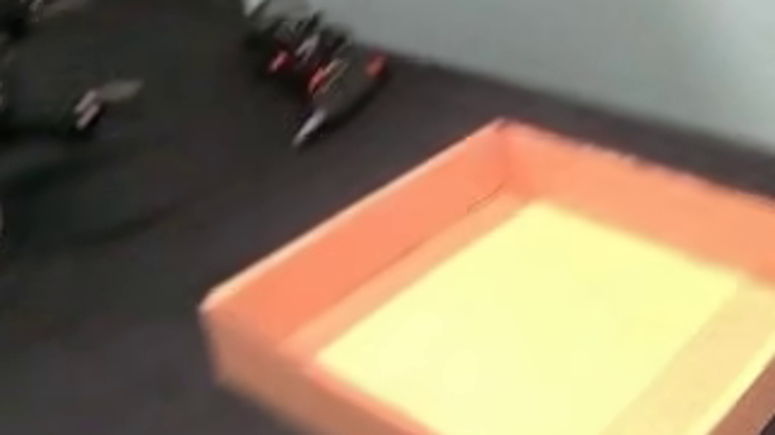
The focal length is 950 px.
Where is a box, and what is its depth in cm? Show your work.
Position in the image: (569, 313)
Edges: (322, 223), (765, 423)
Size in the image = sqrt((765 - 322)^2 + (423 - 223)^2) = 486 px
Physical size ≈ 20.7 cm
Depth = focal length * physical size / size in the image = 950 * 20.7 / 486 = 40.5 cm
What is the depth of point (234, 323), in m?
0.381
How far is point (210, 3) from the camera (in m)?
0.854
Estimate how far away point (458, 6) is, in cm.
104.9
